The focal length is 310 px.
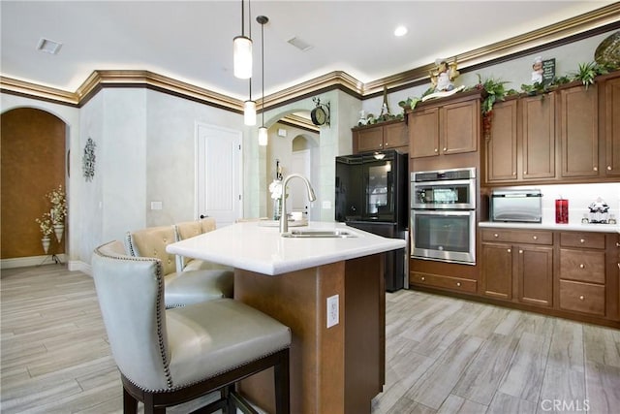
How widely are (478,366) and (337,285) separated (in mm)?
1530

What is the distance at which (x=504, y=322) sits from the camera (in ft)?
9.64

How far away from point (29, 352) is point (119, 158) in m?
2.73

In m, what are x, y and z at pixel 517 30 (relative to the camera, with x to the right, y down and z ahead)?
(2.33, -1.97, 3.44)

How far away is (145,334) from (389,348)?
1.99 meters

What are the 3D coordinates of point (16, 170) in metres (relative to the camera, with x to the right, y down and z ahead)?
(-5.29, -0.66, 5.55)

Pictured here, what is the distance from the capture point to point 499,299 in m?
3.35

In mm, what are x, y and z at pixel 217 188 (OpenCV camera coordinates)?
(-1596, -318, 5305)

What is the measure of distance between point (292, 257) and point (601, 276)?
328 centimetres

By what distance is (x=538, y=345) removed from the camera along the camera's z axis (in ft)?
8.01

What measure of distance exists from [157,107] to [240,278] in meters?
3.96

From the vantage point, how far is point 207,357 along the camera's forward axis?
1.00 metres

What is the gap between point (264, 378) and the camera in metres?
1.51

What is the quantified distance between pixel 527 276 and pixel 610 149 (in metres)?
1.42

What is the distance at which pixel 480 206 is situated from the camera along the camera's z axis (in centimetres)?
354

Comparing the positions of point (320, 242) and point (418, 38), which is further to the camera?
point (418, 38)

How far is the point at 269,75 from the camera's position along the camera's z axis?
4594 mm

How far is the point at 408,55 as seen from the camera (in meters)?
3.99

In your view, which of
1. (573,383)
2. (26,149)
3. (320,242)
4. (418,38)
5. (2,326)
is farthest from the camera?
(26,149)

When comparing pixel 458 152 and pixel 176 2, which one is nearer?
pixel 176 2

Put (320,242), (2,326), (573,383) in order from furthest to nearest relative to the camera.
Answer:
1. (2,326)
2. (573,383)
3. (320,242)

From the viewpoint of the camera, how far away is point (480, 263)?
3465 millimetres

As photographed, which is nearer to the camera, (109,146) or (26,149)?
(109,146)
